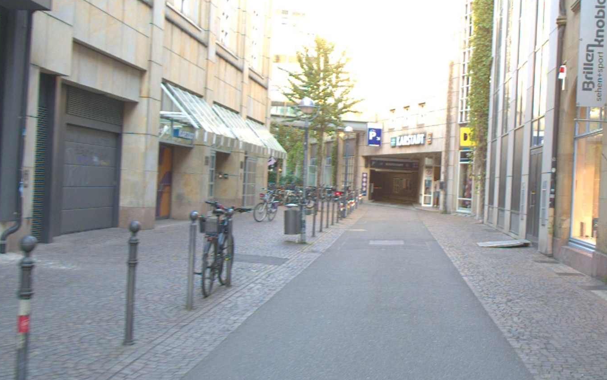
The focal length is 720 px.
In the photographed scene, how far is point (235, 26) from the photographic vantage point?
2831 cm

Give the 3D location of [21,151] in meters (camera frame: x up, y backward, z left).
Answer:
(0.61, -12.35, 4.66)

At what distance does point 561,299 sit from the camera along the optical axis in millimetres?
9753

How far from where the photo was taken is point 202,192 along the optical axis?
24002 mm

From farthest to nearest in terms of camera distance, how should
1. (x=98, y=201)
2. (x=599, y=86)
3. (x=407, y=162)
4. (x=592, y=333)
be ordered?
(x=407, y=162) → (x=98, y=201) → (x=599, y=86) → (x=592, y=333)

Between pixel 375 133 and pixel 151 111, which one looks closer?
pixel 151 111

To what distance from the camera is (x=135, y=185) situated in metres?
18.8

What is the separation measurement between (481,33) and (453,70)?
9503mm

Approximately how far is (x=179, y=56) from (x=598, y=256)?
1342cm

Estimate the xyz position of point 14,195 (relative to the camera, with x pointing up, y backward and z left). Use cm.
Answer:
(-8, -1226, 474)

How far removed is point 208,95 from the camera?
945 inches

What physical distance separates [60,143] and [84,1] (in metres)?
2.82

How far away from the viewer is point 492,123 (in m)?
27.9

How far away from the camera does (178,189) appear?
24087mm

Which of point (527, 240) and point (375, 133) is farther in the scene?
point (375, 133)

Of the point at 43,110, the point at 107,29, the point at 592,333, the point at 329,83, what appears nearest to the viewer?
the point at 592,333

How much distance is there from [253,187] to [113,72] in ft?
55.3

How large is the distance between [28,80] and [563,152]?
35.1 feet

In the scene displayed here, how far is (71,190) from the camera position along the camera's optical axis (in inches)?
647

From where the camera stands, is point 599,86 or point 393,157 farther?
point 393,157

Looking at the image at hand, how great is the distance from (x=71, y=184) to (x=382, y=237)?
8620mm

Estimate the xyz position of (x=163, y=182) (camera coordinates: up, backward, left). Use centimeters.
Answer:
(23, -2333, 443)

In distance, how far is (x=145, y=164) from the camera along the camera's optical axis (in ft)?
61.7
